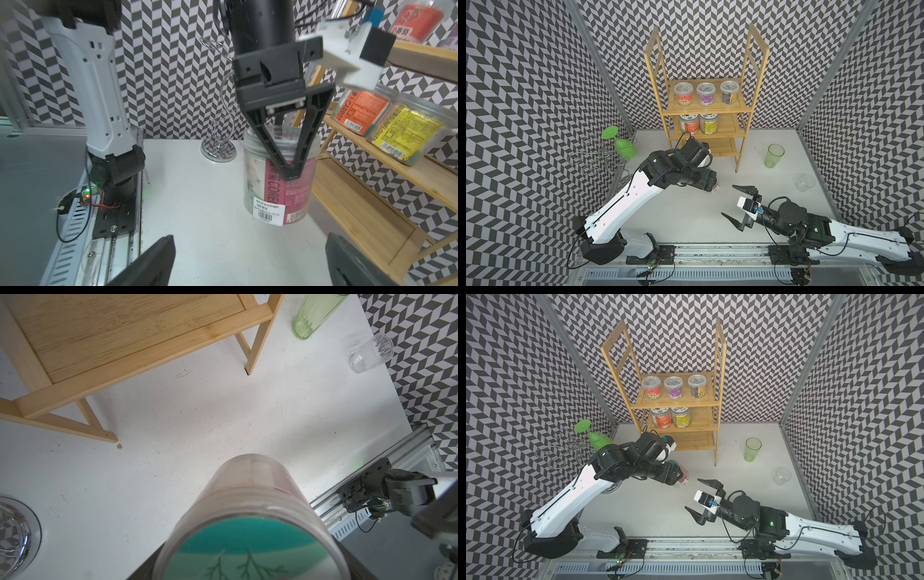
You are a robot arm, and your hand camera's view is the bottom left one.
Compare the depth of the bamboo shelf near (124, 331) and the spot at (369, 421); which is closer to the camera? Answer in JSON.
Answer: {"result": "bamboo shelf near (124, 331)"}
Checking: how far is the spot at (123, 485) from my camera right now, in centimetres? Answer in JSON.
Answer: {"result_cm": 33.3}
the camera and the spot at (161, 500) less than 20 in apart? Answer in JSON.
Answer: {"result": true}
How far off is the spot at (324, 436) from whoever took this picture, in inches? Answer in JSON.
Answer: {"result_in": 17.8}
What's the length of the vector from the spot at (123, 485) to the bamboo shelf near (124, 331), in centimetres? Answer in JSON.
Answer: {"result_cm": 27.0}
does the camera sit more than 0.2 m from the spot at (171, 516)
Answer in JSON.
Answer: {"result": true}
